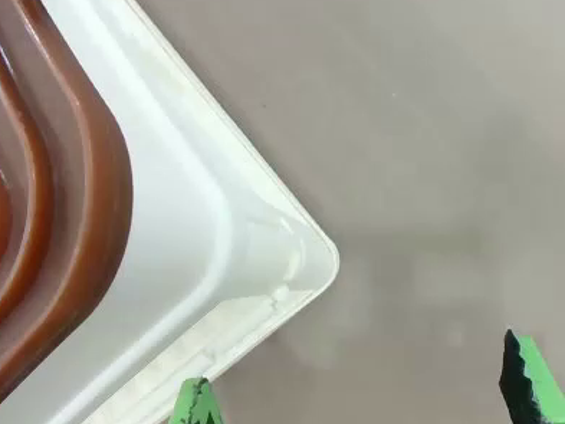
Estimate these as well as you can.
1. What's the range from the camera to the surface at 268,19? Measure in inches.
Somewhere near 10.7 in.
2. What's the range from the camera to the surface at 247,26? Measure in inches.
Somewhere near 10.8 in.
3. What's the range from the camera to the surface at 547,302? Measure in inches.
Somewhere near 8.7 in.
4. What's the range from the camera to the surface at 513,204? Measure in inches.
Somewhere near 9.1 in.
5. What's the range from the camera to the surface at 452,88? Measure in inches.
Somewhere near 9.6 in.
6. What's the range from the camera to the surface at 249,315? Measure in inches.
Somewhere near 9.6 in.
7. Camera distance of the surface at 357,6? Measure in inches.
I'd estimate 10.3 in.
